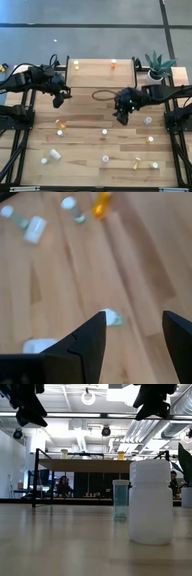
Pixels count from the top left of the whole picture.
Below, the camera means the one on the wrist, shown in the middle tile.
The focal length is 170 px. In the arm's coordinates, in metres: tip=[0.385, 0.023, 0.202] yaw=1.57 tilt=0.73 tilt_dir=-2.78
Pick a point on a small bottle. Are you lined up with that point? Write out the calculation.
Small bottle: pixel (110, 318)
Where the gripper would land if lowered straight down: (162, 335)
Offset right in the image ≈ -0.088 m
Offset up in the image ≈ 0.028 m
Image right, in the arm's axes = (cos(yaw), sin(yaw)) = (cos(1.57), sin(1.57)) = (0.001, 1.000)
Image up, in the arm's axes = (-sin(yaw), cos(yaw)) = (-1.000, 0.001)
Move = offset right × image right + offset up × image up = -0.088 × (0.001, 1.000) + 0.028 × (-1.000, 0.001) = (-0.028, -0.088) m
Target = tip + move = (0.385, 0.023) + (-0.028, -0.088) = (0.357, -0.065) m
Distance to move = √((-0.028)² + (-0.088)²) = 0.092 m
Lined up (within 0.02 m)? 0.092 ≥ 0.02, so no
